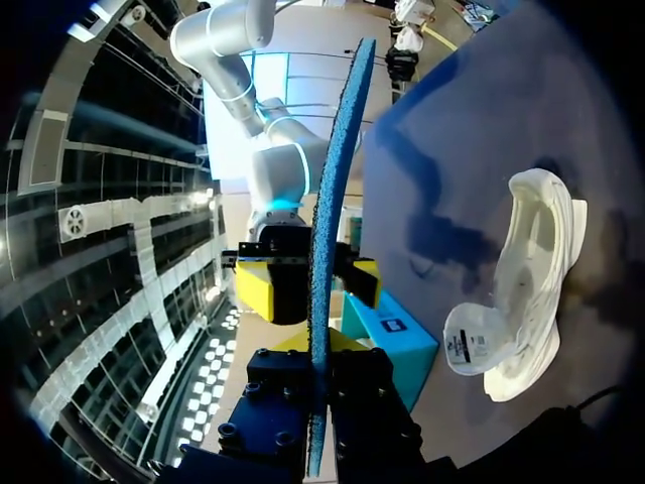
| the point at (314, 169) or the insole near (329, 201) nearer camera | insole near (329, 201) |
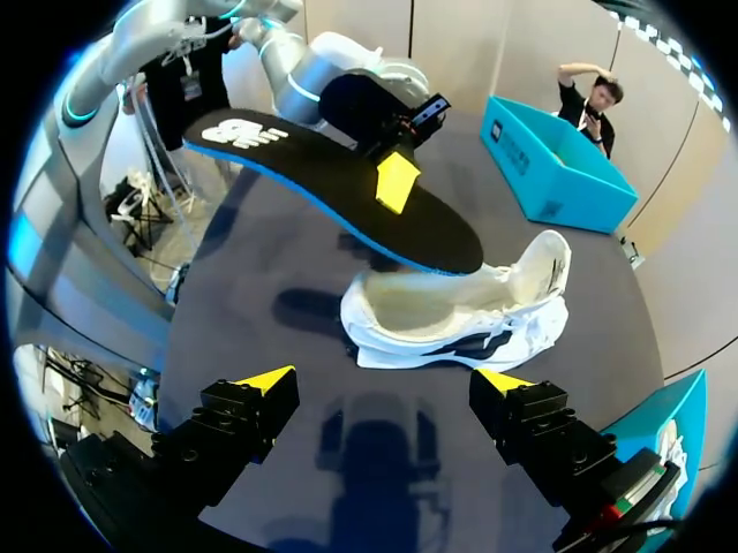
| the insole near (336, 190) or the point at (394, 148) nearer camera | insole near (336, 190) |
